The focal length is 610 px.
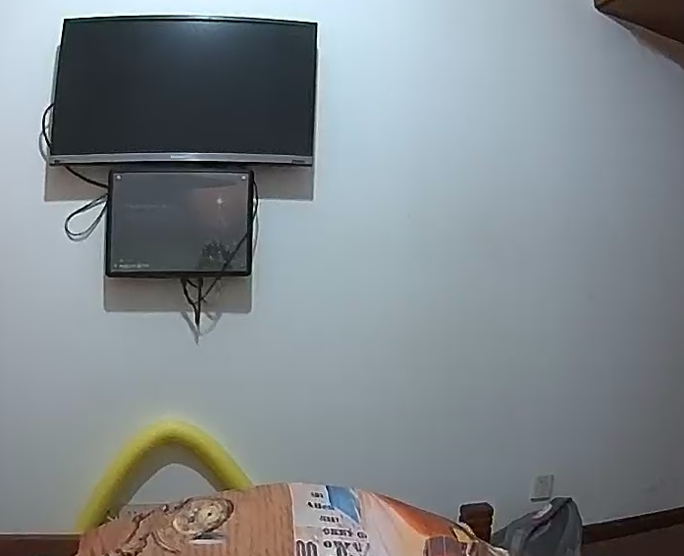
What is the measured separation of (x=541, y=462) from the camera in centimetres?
196.6

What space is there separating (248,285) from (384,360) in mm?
462

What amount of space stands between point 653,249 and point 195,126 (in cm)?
166.2

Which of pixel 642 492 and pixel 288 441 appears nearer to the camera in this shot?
pixel 288 441

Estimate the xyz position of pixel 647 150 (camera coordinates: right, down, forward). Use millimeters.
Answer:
(1151, -532, 2074)

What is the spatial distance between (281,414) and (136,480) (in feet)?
1.52

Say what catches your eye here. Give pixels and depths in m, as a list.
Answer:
- TV (186, 89): 1.573 m

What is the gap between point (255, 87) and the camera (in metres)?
1.62

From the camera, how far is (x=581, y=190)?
78.24 inches

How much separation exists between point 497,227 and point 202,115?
0.96m

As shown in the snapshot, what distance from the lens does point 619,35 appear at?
204.7 cm

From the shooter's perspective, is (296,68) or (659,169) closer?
(296,68)

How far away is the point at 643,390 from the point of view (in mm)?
2087

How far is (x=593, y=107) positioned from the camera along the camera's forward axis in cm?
200.5

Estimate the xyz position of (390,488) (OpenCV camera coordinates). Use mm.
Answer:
(154, 658, 1812)

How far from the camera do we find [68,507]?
60.57 inches

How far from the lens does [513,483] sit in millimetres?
1941

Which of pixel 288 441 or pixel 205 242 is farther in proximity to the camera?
pixel 288 441
